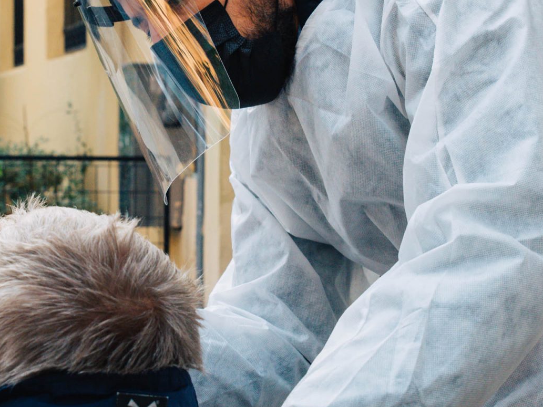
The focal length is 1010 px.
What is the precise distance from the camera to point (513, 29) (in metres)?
1.38

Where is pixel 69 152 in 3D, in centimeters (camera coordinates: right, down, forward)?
(-156, -39, 771)

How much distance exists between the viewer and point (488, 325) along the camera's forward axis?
1.24m

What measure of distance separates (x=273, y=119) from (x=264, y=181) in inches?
5.4

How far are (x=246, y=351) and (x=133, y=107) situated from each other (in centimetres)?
53

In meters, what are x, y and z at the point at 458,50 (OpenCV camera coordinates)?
(0.25, -0.21, 1.38)

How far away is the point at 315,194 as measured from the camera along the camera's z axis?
6.09ft

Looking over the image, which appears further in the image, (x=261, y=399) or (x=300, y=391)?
(x=261, y=399)

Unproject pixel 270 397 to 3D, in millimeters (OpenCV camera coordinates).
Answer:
(-2, 340, 1780)

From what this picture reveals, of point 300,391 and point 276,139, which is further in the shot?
point 276,139

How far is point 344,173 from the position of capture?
5.52 ft

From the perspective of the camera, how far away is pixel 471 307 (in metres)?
1.23

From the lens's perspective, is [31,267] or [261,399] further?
[261,399]

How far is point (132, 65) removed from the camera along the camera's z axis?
74.1 inches

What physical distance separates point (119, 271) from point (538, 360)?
1.93 ft

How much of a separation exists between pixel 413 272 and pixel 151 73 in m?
0.78

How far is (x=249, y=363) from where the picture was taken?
1753mm

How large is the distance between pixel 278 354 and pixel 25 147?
6368 mm

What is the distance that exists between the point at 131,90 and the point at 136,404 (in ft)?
2.77

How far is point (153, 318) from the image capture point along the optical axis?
1272mm

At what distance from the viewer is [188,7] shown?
168 cm
